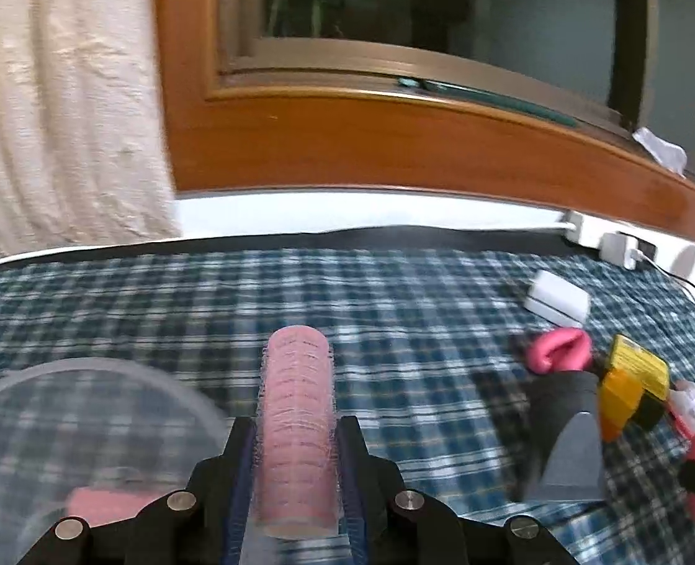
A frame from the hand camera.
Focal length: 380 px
how far away is point column 67, row 243 from the camera in this shot
Report lengths in mm. A rough figure will do. Return JSON.
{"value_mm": 359}
Is point column 477, row 76 less than 320 millimeters out from the lens? Return JSON.
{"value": false}
Which of these two is further from the camera: point column 401, row 155, point column 302, row 470? Return JSON.
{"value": "point column 401, row 155"}
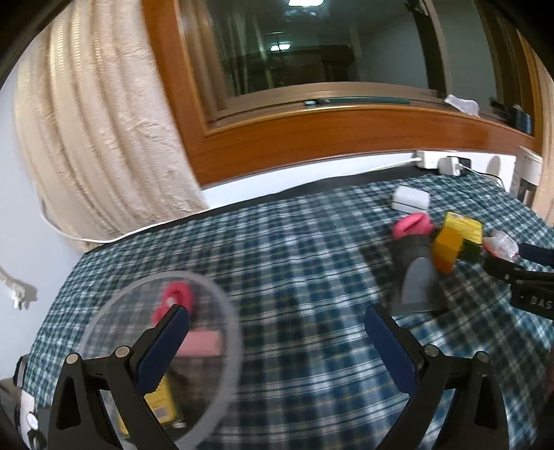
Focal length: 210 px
how far away is point column 297, row 228 from the camera in this shot
Report lengths in mm. A rough figure will do. Return JSON.
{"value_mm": 324}
Is point column 141, row 272 less than 500 millimeters out from the lens? Return JSON.
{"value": true}
Which of these two is further from the camera: point column 342, row 101, point column 397, row 246? Return JSON.
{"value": "point column 342, row 101"}
